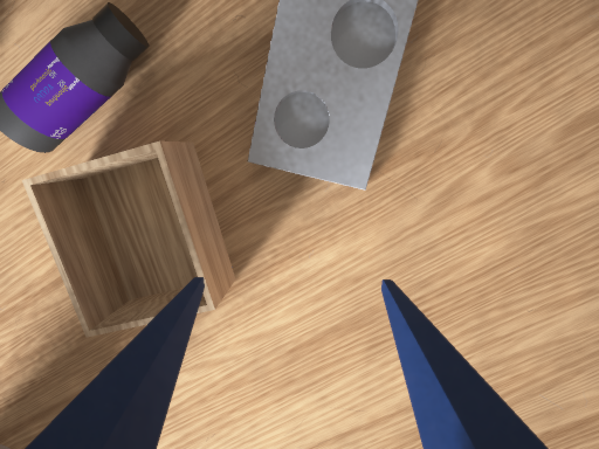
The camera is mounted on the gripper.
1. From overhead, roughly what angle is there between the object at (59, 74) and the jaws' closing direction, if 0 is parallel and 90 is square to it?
38°
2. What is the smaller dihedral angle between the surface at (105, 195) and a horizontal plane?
0°
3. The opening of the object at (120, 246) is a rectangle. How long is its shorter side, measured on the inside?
8.2 cm
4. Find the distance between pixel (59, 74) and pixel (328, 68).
15.9 cm
